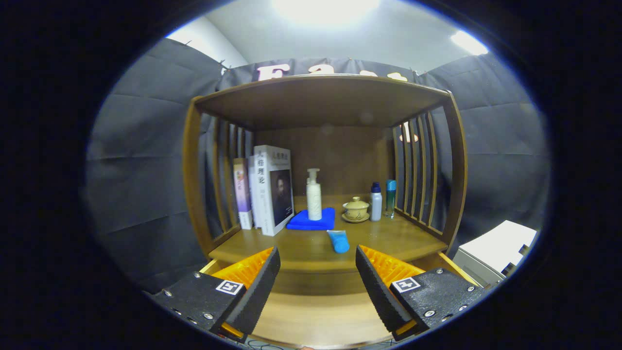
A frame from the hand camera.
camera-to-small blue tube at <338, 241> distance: 30.5 centimeters
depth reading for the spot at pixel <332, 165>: 56.7 centimeters
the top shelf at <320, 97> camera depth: 28.7 centimeters
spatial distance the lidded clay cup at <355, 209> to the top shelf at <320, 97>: 34.8 centimeters
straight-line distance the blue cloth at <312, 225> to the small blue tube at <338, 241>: 13.7 centimeters
